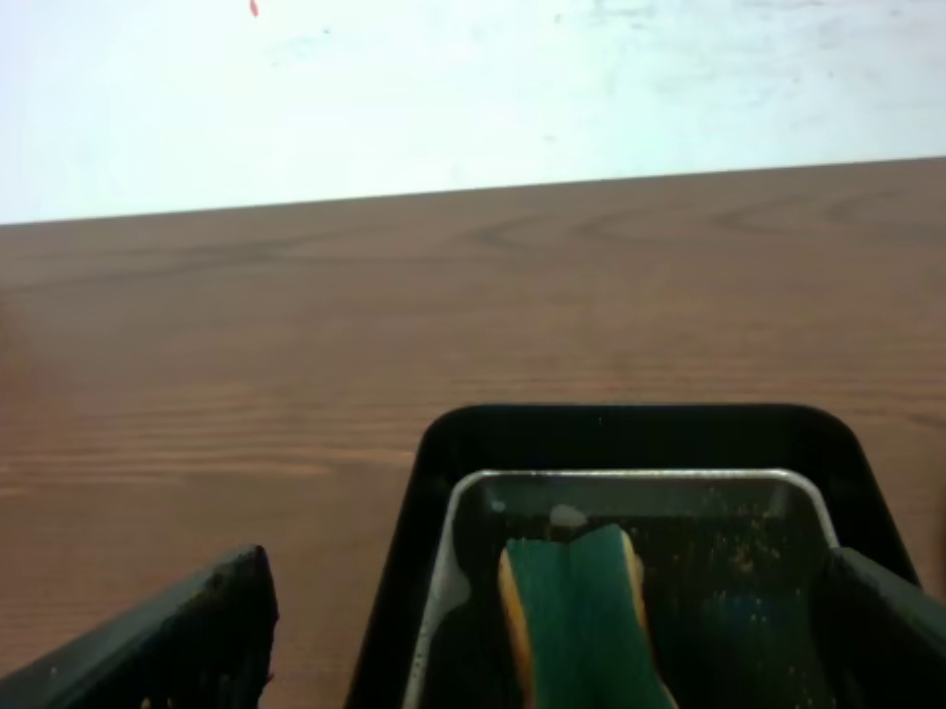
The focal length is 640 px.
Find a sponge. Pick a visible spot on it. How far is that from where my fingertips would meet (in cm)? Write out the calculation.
Where the fingertips would meet: pixel (536, 582), depth ≈ 9.5 cm
Sponge: pixel (570, 583), depth ≈ 23.4 cm
Forward = object depth - fingertip depth = 23.4 - 9.5 = 13.9 cm
Right of the fingertips ≈ 1.1 cm
Down from the fingertips ≈ 5.0 cm
Straight-line distance = sqrt(forward^2 + right^2 + down^2) = sqrt(13.9^2 + 1.1^2 + 5.0^2) = 14.8 cm
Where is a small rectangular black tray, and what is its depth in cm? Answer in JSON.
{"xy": [759, 436], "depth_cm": 29.2}
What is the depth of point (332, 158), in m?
0.575
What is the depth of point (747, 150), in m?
0.574
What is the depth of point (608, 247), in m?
0.494
